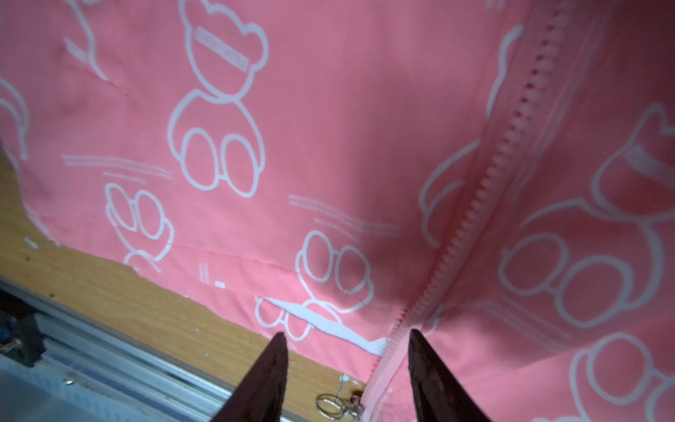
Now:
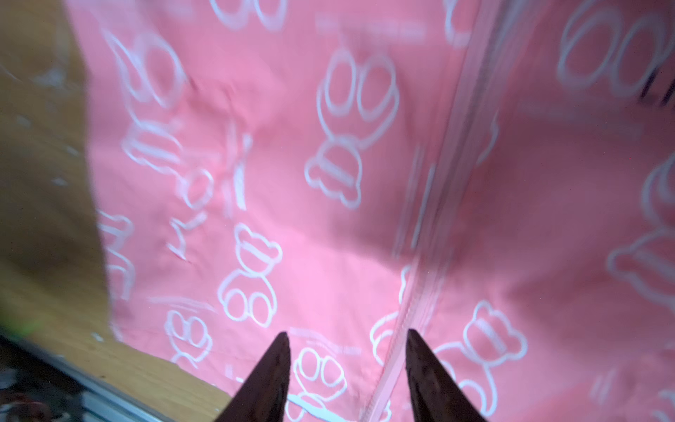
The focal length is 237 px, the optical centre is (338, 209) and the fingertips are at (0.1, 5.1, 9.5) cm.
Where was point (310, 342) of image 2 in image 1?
[320, 221]
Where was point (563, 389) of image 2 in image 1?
out of view
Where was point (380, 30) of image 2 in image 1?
out of view
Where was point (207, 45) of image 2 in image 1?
out of view
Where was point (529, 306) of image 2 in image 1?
out of view
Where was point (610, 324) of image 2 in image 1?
out of view
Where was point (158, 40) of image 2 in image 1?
out of view
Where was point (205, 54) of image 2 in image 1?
out of view
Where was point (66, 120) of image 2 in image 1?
out of view
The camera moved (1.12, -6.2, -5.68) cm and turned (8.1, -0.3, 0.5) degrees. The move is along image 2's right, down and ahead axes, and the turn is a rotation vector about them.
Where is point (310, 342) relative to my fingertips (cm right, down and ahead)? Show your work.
In image 1: (320, 221)
Lens distortion: small, but non-square pixels can throw off triangulation
Estimated depth ≈ 15.2 cm
Right of the camera ≈ -1.8 cm
Down from the camera ≈ 8.0 cm
Offset = (right, down, depth) − fingertips = (-1.8, 8.0, 15.2) − (0.1, 5.1, 9.5) = (-1.9, 2.9, 5.7) cm
Between the fingers? no
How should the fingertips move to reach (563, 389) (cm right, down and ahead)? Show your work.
In image 1: out of view, so can't triangulate
Estimated depth ≈ 12.2 cm
Right of the camera ≈ 11.6 cm
Down from the camera ≈ 8.7 cm
Offset = (right, down, depth) − fingertips = (11.6, 8.7, 12.2) − (0.1, 5.1, 9.5) = (11.5, 3.6, 2.7) cm
Between the fingers? no
